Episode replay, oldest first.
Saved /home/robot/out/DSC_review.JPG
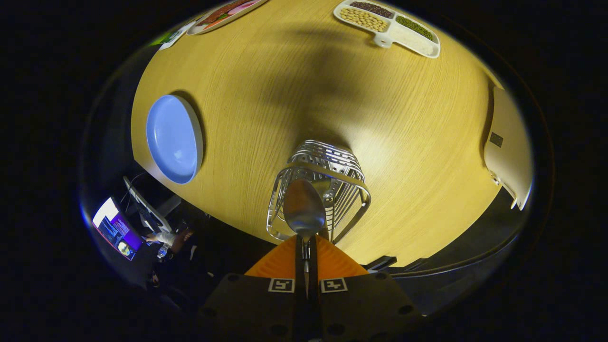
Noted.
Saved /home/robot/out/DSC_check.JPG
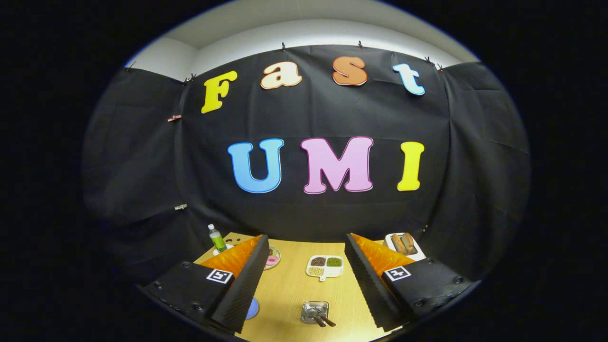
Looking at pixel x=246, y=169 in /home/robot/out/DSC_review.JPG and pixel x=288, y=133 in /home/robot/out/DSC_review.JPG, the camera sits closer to pixel x=288, y=133 in /home/robot/out/DSC_review.JPG.
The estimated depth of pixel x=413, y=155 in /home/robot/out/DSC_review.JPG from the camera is 176 mm.
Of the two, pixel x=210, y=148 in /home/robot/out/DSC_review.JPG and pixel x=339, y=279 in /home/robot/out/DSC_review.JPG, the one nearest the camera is pixel x=339, y=279 in /home/robot/out/DSC_review.JPG.
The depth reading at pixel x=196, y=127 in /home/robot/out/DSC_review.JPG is 189 mm.
